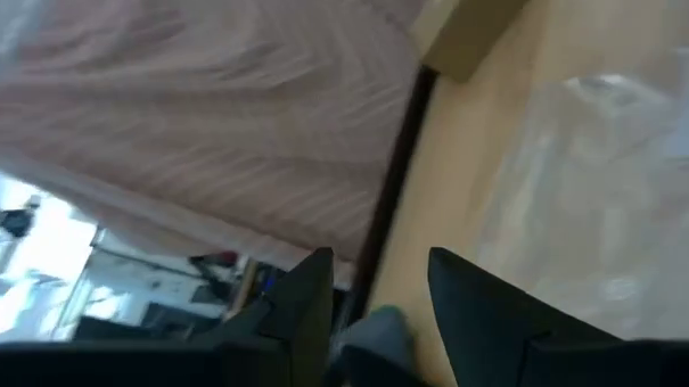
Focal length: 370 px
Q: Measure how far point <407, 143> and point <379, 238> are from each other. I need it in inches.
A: Somewhere around 4.4 inches.
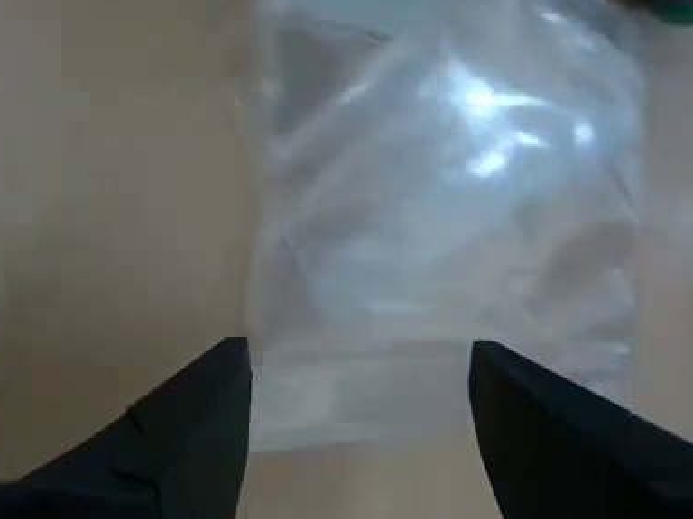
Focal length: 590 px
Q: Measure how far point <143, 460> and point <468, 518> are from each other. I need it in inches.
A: Somewhere around 5.5 inches.
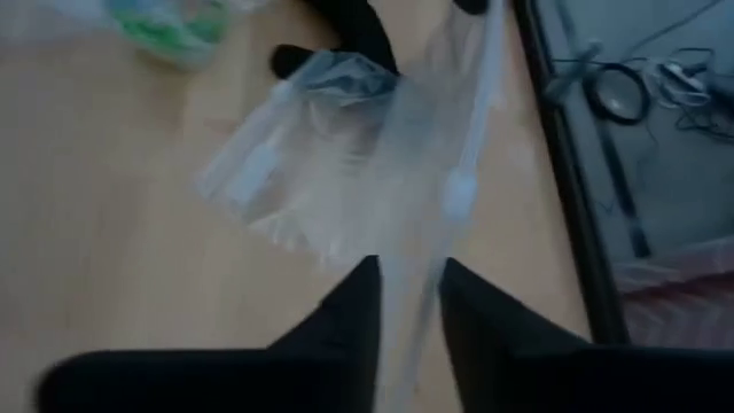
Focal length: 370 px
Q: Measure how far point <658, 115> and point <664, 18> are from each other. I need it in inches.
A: Somewhere around 27.0 inches.
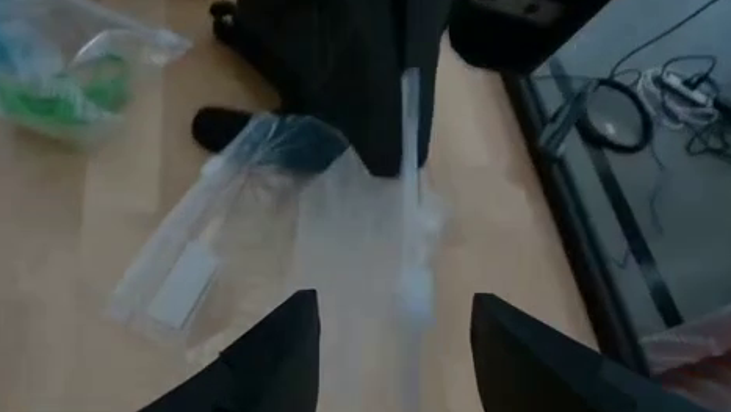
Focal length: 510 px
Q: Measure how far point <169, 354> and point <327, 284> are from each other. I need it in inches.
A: Somewhere around 4.1 inches.
